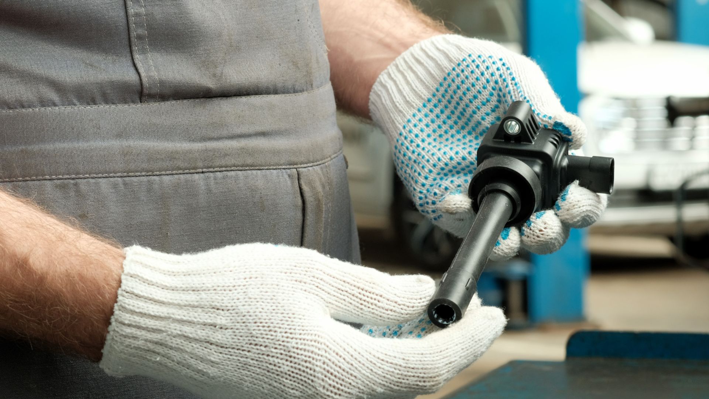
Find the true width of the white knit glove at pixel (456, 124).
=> That'd be about 4.7 in.
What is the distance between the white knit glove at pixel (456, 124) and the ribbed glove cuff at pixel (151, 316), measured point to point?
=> My estimate is 11.2 in.
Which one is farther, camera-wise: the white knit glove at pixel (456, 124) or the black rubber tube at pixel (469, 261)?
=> The white knit glove is further away.
